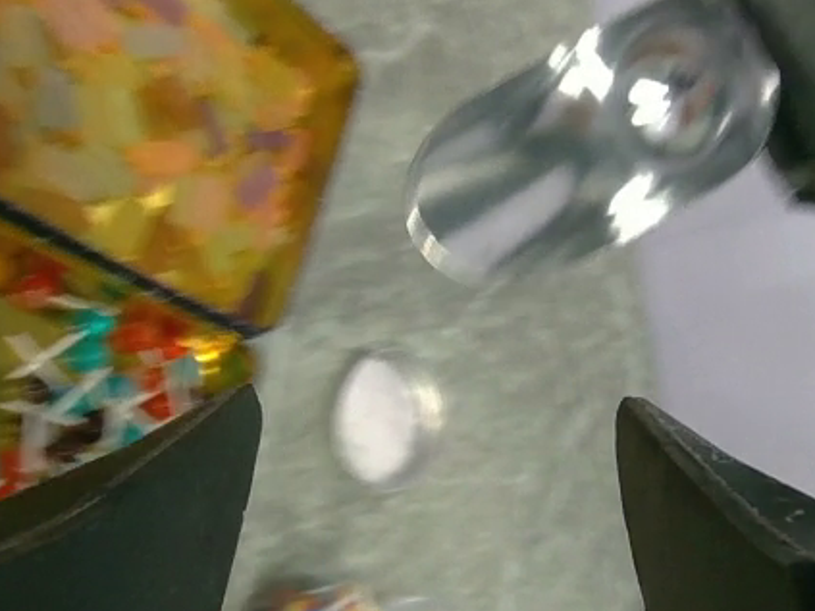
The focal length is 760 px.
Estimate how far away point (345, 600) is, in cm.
37.7
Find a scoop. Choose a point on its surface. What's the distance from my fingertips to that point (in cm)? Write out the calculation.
Where the fingertips would meet: at (435, 410), depth ≈ 14.9 cm
Scoop: at (555, 166), depth ≈ 19.9 cm
Forward = object depth − fingertip depth = 19.9 − 14.9 = 5.0 cm
Right of the fingertips ≈ 3.0 cm
Down from the fingertips ≈ -5.8 cm
Straight-line distance = √(forward² + right² + down²) = √(5.0² + 3.0² + (-5.8)²) = 8.2 cm
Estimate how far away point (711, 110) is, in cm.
20.5
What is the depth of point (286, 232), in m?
0.39
